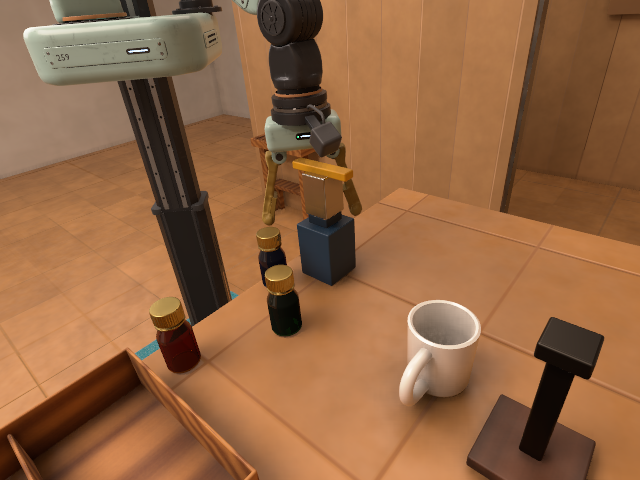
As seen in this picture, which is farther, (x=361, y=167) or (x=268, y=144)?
(x=361, y=167)

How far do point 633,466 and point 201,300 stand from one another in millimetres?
956

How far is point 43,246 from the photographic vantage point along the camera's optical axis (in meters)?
2.594

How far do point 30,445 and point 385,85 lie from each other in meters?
1.925

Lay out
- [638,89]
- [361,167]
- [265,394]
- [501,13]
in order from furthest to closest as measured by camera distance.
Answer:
[638,89] > [361,167] > [501,13] > [265,394]

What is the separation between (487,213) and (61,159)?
4.680m

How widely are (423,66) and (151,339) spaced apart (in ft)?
5.661

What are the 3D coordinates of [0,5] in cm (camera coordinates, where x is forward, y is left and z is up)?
(344.7, 279.1, 204.9)

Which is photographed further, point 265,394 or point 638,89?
point 638,89

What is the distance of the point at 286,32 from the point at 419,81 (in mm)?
1572

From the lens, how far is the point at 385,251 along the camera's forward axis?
0.555 metres

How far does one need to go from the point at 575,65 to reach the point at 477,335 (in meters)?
3.003

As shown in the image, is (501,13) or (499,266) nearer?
(499,266)

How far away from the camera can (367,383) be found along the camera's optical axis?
368 mm

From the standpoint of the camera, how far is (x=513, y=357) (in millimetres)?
381

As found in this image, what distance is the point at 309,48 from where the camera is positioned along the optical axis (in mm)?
420

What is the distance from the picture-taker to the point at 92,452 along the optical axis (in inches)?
12.79

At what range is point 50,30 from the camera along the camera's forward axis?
1.816 feet

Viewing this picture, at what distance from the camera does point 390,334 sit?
41.9cm

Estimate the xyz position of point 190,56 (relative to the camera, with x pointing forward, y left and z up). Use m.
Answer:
(0.598, 0.196, 0.278)

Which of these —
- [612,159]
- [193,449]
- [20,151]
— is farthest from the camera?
[20,151]

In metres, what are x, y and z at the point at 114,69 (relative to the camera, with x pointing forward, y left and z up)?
(0.580, 0.302, 0.251)

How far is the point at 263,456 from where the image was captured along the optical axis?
0.316 m
